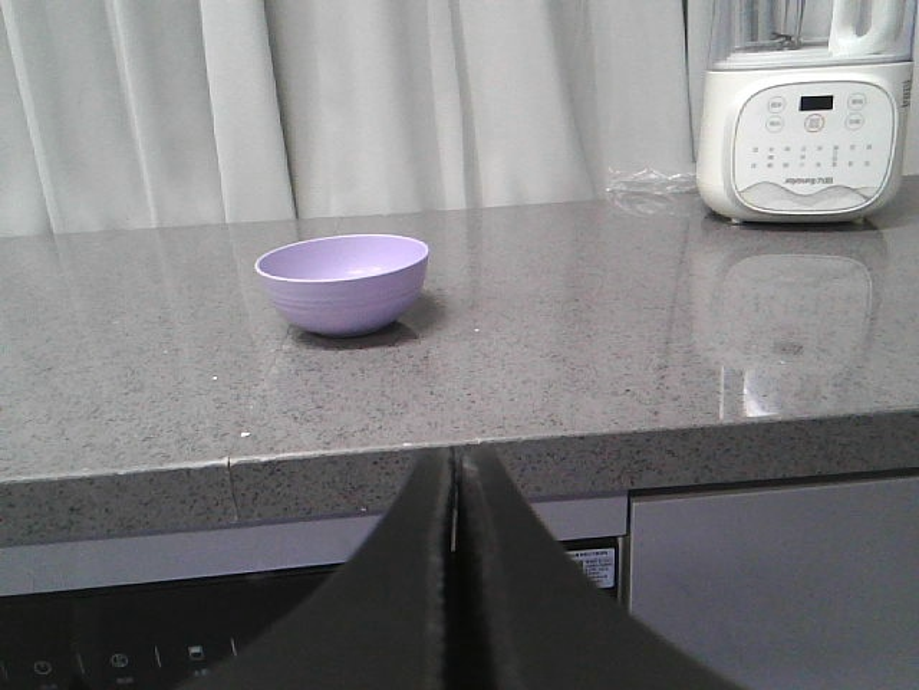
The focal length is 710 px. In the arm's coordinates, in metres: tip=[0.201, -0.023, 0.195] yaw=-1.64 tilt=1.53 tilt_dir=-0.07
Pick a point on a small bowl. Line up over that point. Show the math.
Small bowl: pixel (342, 286)
Where the gripper would land: below the image
Offset right in the image ~ -0.076 m
Offset up in the image ~ 0.365 m
Image right, in the arm's axes = (cos(yaw), sin(yaw)) = (cos(-1.64), sin(-1.64)) = (-0.069, -0.998)
Image up, in the arm's axes = (-sin(yaw), cos(yaw)) = (0.998, -0.069)
Move = offset right * image right + offset up * image up = -0.076 * (-0.069, -0.998) + 0.365 * (0.998, -0.069) = (0.370, 0.051) m
Target = tip + move = (0.201, -0.023) + (0.370, 0.051) = (0.571, 0.028) m
Length of the move = sqrt(0.370**2 + 0.051**2) = 0.373 m
Lined up to begin with (within 0.02 m)? 0.373 >= 0.02, so no
